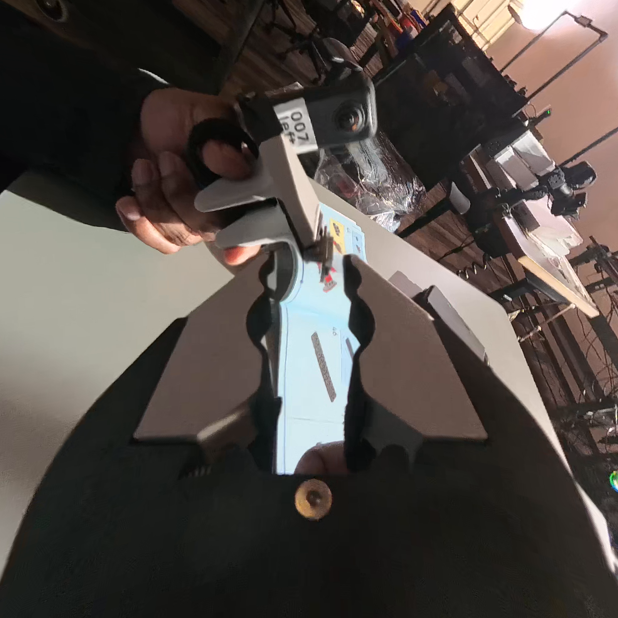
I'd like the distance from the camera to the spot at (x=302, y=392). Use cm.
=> 26.6cm
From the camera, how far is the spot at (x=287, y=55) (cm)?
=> 269.1cm
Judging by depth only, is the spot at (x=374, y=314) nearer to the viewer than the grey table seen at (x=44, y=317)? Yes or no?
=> yes
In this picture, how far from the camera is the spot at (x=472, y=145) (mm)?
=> 1089mm
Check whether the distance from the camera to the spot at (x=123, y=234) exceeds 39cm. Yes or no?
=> no
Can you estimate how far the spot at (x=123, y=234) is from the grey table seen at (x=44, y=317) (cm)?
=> 7.9cm
